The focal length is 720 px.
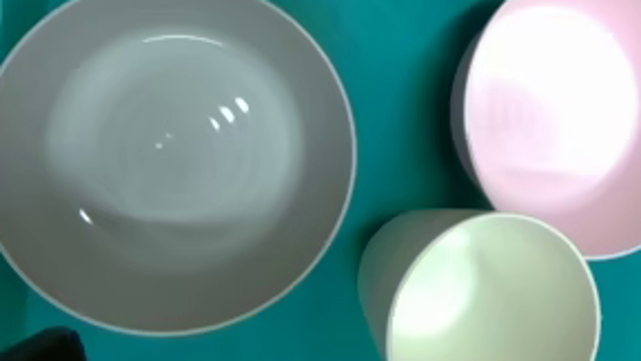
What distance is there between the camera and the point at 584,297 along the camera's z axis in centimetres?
24.4

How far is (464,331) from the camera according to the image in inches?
11.97

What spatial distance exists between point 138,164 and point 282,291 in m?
0.08

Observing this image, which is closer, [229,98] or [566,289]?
[566,289]

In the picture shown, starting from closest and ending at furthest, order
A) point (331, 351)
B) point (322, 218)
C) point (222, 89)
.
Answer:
point (322, 218)
point (222, 89)
point (331, 351)

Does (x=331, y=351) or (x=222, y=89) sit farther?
(x=331, y=351)

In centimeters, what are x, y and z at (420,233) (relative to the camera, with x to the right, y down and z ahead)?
(3.5, 1.8, 24.8)

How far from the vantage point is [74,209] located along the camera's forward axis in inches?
11.20

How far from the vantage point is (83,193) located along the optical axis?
0.29 metres

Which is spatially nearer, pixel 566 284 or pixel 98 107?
pixel 566 284

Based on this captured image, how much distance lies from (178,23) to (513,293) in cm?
16.7

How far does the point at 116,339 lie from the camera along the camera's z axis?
29.8 centimetres

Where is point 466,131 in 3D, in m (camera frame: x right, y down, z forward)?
(0.055, -0.018, 0.264)

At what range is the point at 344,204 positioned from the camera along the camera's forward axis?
25.8 cm

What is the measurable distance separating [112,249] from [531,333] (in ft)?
0.53

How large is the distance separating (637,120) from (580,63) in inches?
1.58

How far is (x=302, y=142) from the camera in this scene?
29.2 cm

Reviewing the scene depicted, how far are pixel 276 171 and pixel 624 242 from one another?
147mm

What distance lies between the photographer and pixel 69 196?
0.932ft

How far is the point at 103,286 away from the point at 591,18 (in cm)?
22.9

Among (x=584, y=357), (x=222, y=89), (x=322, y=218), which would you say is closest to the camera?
(x=584, y=357)

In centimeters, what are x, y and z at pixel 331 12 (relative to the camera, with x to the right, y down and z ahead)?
(0.5, -7.0, 29.9)

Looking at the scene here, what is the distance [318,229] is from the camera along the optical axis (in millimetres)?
268
